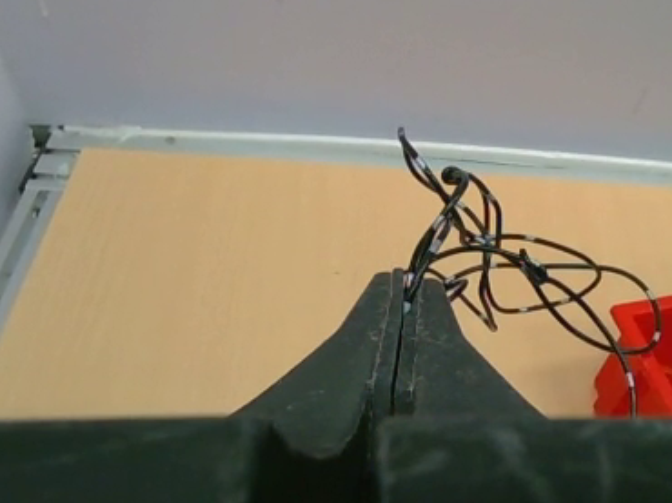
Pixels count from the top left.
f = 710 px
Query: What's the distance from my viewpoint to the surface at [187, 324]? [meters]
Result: Estimated at 0.487 meters.
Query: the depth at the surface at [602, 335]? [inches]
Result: Somewhere near 19.0 inches.
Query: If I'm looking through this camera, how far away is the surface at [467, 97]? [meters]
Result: 0.579 meters, roughly.
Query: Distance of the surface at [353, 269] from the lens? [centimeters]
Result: I'd estimate 52.1 centimeters.
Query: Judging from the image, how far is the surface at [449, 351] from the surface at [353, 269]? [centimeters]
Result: They're about 42.0 centimeters apart.
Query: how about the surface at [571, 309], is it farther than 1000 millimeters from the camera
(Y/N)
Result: N
